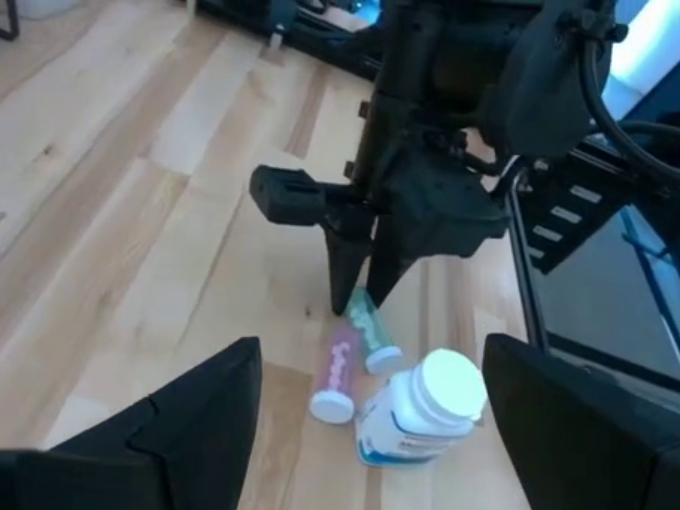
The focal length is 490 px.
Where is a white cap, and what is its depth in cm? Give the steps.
Position in the image: (331, 404)
Edge pixels: (310, 402), (354, 411)
Size in pixels = sqrt((354 - 310)^2 + (411 - 402)^2) = 45 px
True size: about 2.8 cm
Distance from the camera = focal length * true size / size in pixels = 490 * 2.8 / 45 = 30.5 cm
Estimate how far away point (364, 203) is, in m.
0.307
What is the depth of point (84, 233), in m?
0.332
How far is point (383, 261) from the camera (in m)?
0.347
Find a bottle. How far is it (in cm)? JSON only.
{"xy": [421, 415], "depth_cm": 25.6}
